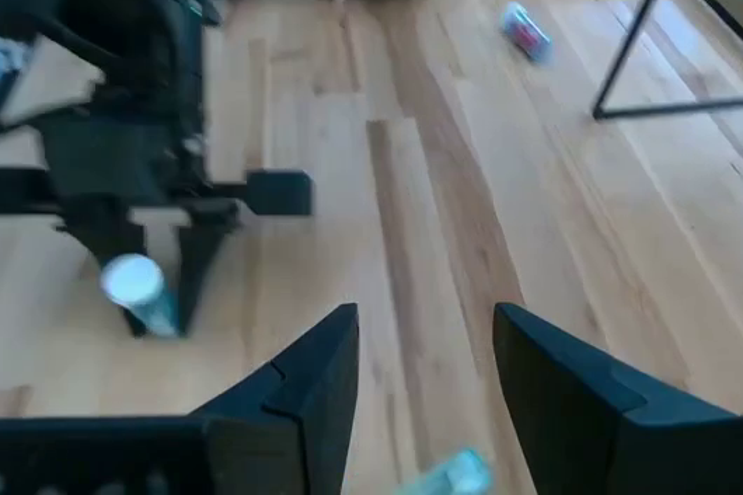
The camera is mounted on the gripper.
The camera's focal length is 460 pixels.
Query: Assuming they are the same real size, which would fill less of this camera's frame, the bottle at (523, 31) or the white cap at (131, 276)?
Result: the bottle
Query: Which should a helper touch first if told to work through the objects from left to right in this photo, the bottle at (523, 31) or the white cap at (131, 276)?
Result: the white cap
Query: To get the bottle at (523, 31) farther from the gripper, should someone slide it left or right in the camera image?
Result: right
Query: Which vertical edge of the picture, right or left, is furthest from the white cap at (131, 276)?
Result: right
